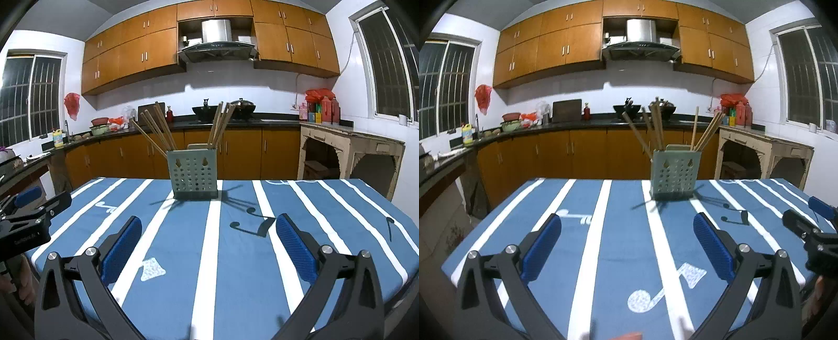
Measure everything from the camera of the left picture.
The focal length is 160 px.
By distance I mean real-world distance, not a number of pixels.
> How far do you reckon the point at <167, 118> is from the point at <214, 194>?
184.2cm.
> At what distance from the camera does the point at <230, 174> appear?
166.4cm.
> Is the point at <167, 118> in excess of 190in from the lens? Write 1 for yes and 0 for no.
0
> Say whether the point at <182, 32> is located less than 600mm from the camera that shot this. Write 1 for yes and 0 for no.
0
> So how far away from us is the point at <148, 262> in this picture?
23.8cm.
